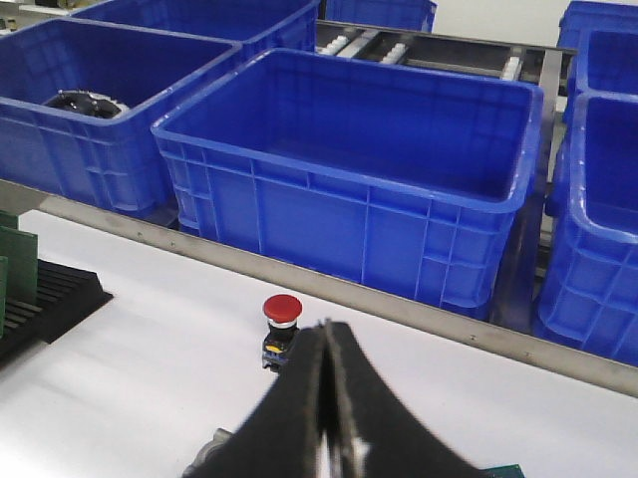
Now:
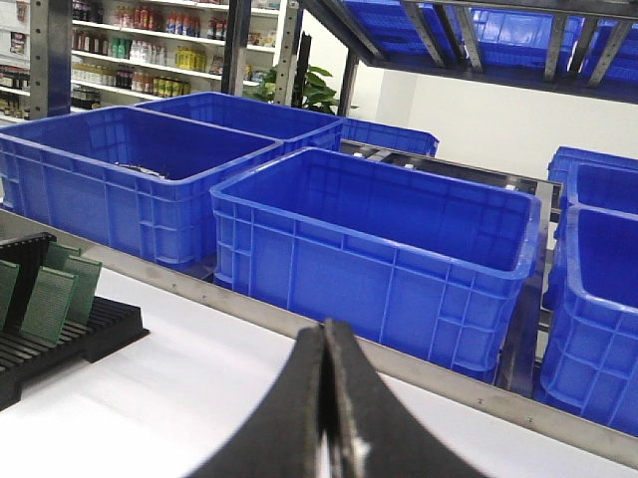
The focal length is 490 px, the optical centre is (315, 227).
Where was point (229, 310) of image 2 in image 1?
[200, 256]
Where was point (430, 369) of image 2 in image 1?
[417, 309]
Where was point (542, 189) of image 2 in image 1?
[550, 60]
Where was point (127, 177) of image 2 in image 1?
[58, 120]
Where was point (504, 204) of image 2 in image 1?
[501, 98]
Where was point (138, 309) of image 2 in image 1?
[93, 274]
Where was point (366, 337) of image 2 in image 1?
[347, 278]
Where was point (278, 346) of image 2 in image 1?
[255, 294]
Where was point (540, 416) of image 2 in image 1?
[538, 351]
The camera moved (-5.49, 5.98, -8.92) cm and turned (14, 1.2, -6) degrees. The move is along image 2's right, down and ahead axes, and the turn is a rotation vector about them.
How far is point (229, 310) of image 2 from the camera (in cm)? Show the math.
Match in image 1: (200, 256)
Lens distortion: small
Without the rotation = (200, 256) rotated by (-14, -1.2, 6) degrees = (175, 367)
Disparity in y = 367 − 310 = 57 px
Pixels from centre = 367 − 227 = 140 px
Depth = (focal length × move down − pixels from centre × move ahead) ÷ disparity = (490 × 5.98 − 140 × (-8.92)) ÷ 57 = (2930.2 − (-1248.8)) ÷ 57 = 4179 ÷ 57 = 73.3 cm
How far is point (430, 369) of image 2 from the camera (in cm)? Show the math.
Match in image 1: (417, 309)
Lens distortion: small
Without the rotation = (417, 309) rotated by (-14, -1.2, 6) degrees = (397, 450)
Disparity in y = 450 − 369 = 81 px
Pixels from centre = 450 − 227 = 223 px
Depth = (focal length × move down − pixels from centre × move ahead) ÷ disparity = (490 × 5.98 − 223 × (-8.92)) ÷ 81 = (2930.2 − (-1989.16)) ÷ 81 = 4919.36 ÷ 81 = 60.7 cm
